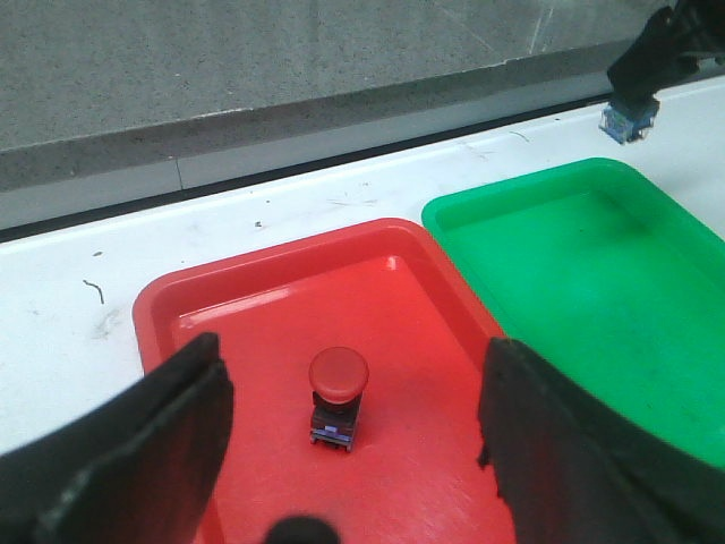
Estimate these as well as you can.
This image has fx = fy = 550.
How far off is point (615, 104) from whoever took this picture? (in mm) around 495 millimetres
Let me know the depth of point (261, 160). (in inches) around 22.9 inches
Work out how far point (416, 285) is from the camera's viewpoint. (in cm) around 50.3 centimetres
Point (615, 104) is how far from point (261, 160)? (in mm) around 343 millimetres
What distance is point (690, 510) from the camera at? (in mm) around 64 millimetres
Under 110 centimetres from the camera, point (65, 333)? yep
